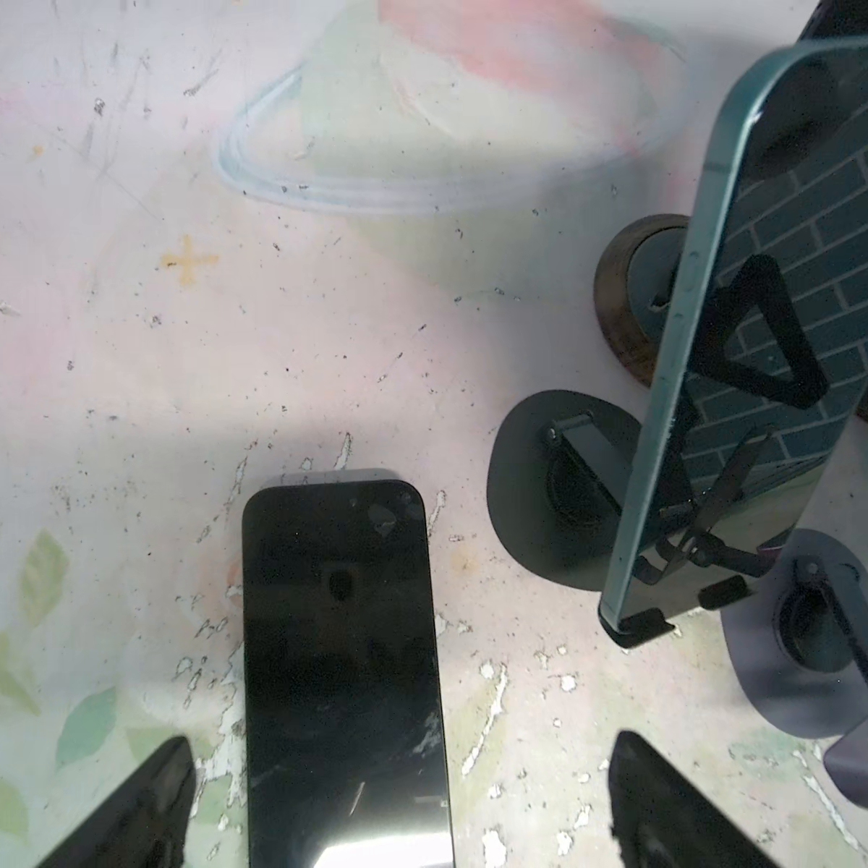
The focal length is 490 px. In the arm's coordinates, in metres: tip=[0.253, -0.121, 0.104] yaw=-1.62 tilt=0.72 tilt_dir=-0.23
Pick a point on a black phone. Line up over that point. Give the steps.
Black phone: at (341, 679)
Spot straight below the gripper: (354, 683)
Offset right in the image ~ -0.005 m
Offset up in the image ~ 0.002 m
Image right, in the arm's axes = (cos(yaw), sin(yaw)) = (cos(-1.62), sin(-1.62)) = (-0.049, -0.999)
Image up, in the arm's axes = (-sin(yaw), cos(yaw)) = (0.999, -0.049)
Move = offset right * image right + offset up * image up = -0.005 * (-0.049, -0.999) + 0.002 * (0.999, -0.049) = (0.002, 0.005) m
New position = tip + move = (0.253, -0.121) + (0.002, 0.005) = (0.255, -0.116) m
Length of the move = sqrt(0.002**2 + 0.005**2) = 0.005 m
Lined up already (within 0.02 m)? 0.005 < 0.02, so yes
